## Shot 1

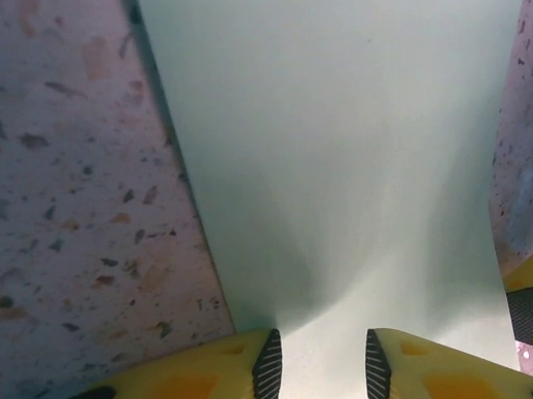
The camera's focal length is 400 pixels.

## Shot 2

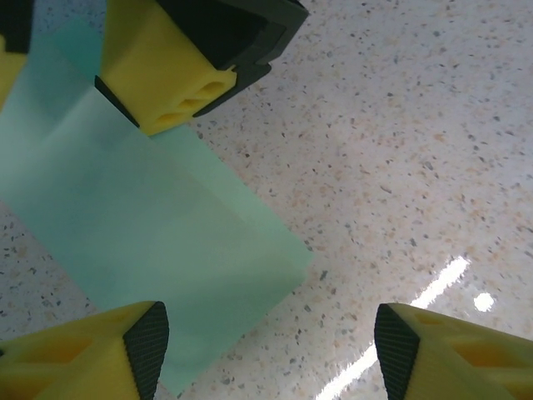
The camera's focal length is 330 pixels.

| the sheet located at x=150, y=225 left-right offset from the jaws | 2.4 in to the left |
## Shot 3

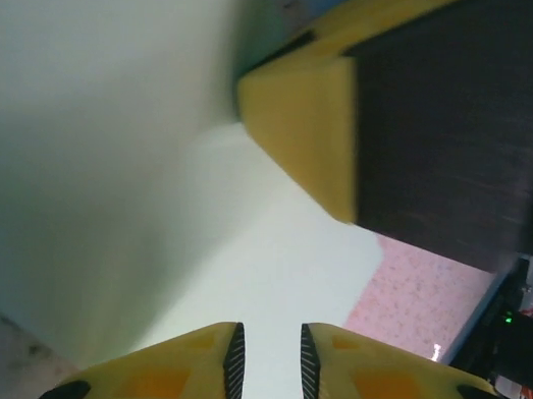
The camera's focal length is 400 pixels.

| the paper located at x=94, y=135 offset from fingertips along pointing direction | 0.3 in |
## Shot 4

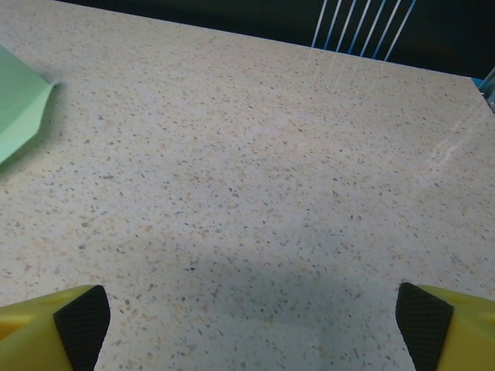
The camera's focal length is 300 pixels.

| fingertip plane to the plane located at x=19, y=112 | 7.9 in |
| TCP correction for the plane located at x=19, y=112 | 8.1 in to the left, then 0.6 in up |
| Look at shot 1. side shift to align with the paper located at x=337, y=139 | 0.1 in to the right |
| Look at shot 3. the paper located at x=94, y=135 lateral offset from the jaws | 1.4 in to the left |
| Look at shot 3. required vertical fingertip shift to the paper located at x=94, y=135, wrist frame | 1.9 in up |
